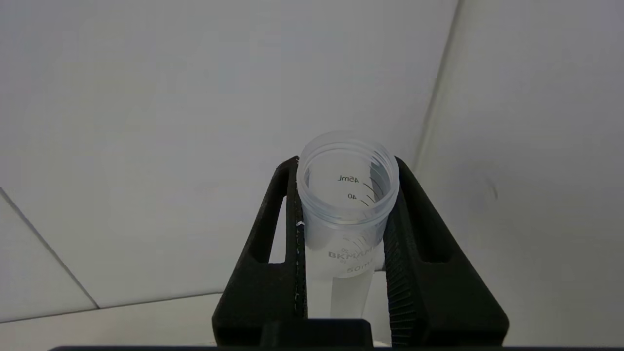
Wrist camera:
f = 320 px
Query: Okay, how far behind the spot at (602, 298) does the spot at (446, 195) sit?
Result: 0.139 m.
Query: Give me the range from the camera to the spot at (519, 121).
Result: 0.229 m.
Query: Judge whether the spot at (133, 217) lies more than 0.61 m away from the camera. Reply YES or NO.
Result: NO.
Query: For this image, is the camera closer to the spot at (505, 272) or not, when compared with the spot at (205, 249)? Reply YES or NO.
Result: YES.
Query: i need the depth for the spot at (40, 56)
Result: 0.220 m.
